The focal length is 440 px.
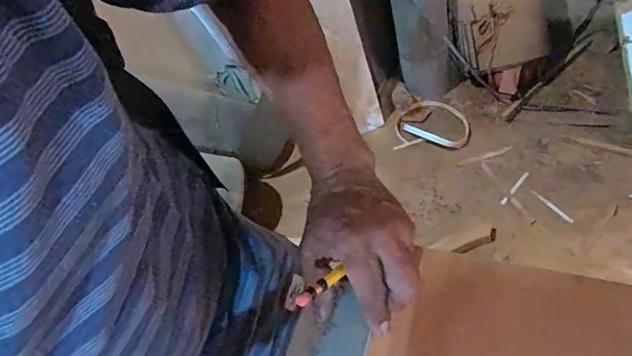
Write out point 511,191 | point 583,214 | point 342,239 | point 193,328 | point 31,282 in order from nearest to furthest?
point 31,282 < point 342,239 < point 193,328 < point 583,214 < point 511,191

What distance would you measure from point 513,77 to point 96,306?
61.36 inches

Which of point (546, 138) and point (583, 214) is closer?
point (583, 214)

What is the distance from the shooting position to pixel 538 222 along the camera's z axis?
127.0 cm

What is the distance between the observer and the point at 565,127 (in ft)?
4.683

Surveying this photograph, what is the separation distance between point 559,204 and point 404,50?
79.7 centimetres

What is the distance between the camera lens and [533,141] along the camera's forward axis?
145.0 centimetres

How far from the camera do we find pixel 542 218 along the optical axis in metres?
1.278

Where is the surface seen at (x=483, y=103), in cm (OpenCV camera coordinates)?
(64.8, -28.6, 159.8)

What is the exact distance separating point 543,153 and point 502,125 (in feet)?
0.598

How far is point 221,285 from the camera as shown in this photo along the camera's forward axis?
0.453 m

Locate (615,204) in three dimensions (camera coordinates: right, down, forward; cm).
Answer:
(89.8, 8.1, 120.9)

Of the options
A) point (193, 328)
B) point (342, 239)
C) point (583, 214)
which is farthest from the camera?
point (583, 214)

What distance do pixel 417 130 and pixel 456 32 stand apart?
0.387 metres

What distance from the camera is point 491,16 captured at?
1426 millimetres

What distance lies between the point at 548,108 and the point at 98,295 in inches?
62.67

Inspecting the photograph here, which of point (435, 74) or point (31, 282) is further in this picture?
point (435, 74)

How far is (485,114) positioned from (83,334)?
62.52 inches

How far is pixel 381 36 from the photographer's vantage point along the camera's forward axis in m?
1.671

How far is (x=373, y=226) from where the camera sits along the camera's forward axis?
332 mm

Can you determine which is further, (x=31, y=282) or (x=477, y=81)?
(x=477, y=81)

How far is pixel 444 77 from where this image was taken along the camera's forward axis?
1619 millimetres

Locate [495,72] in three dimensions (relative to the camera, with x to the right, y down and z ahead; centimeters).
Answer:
(66.7, -38.9, 152.8)
